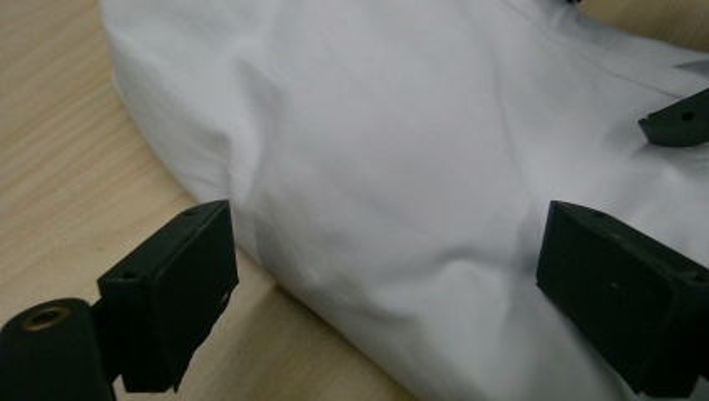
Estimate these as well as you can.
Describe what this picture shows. A wrist camera view shows dark gripper jaws over a piece of wrinkled white fabric lying on a light wood-grain surface.
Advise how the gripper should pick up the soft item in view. Pinch a raised fold of the white fabric gently between the jaws and lift slowly.
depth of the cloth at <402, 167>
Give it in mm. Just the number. 101
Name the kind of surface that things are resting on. They are resting on a light wood-grain surface.
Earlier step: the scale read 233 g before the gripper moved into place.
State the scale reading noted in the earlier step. 233 g
